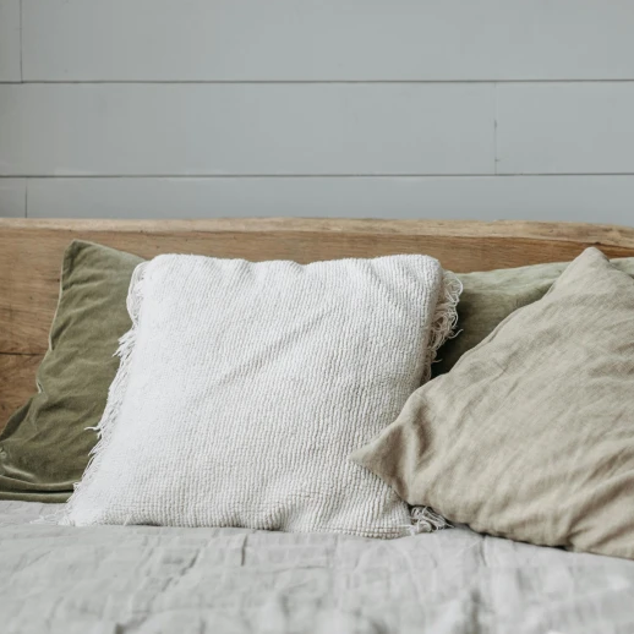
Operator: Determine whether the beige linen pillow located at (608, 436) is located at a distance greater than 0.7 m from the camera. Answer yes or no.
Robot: yes
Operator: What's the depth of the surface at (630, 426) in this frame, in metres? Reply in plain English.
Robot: The depth at the surface at (630, 426) is 1.51 m.
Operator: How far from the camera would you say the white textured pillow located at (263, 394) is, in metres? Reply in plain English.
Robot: Along the camera's viewing axis, the white textured pillow located at (263, 394) is 1.63 m out.
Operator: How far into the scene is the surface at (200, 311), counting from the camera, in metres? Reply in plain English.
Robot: The distance from the camera to the surface at (200, 311) is 1.70 m.
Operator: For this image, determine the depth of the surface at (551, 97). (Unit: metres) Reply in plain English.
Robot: The depth at the surface at (551, 97) is 2.13 m.
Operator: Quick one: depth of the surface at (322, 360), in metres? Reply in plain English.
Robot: The camera sees the surface at (322, 360) at a depth of 1.64 m.
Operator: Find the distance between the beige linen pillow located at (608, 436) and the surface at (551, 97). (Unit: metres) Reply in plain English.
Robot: The actual distance between the beige linen pillow located at (608, 436) and the surface at (551, 97) is close to 0.80 m.
